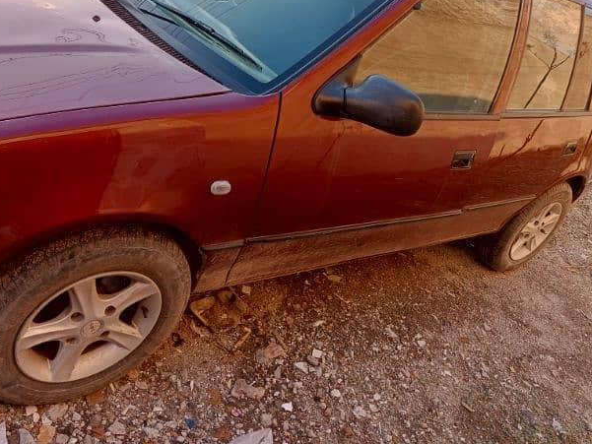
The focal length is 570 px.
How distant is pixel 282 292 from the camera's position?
9.95ft

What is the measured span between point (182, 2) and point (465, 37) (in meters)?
1.19

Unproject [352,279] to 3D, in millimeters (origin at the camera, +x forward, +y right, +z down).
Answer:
(3351, 330, 334)

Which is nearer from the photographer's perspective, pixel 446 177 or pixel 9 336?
pixel 9 336

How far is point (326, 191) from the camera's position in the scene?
2241 millimetres

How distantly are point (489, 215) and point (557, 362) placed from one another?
102cm

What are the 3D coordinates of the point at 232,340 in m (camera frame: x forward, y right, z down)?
(2.67, -0.29, 0.55)

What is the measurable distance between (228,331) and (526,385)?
171cm

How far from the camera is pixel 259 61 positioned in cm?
202

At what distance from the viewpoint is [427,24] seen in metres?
2.27

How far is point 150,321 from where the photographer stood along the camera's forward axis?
2137 millimetres

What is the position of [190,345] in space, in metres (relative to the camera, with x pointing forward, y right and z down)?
(2.57, -0.47, 0.55)

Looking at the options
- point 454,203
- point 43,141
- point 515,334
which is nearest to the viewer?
point 43,141

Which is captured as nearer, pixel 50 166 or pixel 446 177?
pixel 50 166

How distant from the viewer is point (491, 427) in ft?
9.21

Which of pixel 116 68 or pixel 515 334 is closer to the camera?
pixel 116 68

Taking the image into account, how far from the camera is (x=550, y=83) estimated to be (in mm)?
2955

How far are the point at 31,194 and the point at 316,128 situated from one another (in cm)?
94

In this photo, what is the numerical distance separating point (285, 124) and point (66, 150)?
2.30 ft

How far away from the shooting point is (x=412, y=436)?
8.53 feet

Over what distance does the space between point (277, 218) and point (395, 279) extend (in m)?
1.53

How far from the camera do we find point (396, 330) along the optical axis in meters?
3.14

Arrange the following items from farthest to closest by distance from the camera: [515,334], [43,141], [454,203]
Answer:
1. [515,334]
2. [454,203]
3. [43,141]
